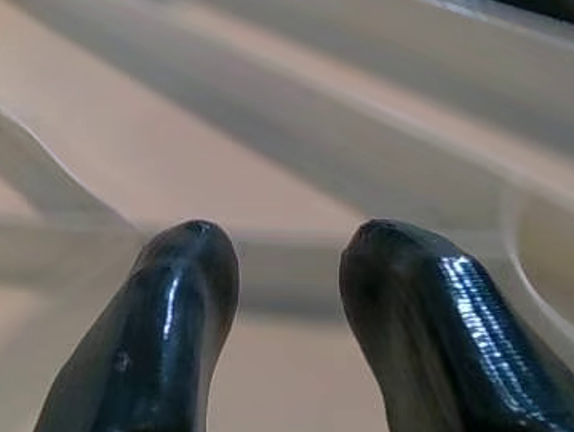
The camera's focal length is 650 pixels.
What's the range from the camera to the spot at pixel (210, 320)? The depth is 8.1 cm.
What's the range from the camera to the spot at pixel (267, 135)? The depth is 17.9 cm.
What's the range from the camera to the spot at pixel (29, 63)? The depth is 23.4 cm.
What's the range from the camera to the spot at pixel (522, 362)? The depth is 6.6 cm.
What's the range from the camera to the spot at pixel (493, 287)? The depth is 7.4 cm.
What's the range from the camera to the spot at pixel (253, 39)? The depth is 21.4 cm.
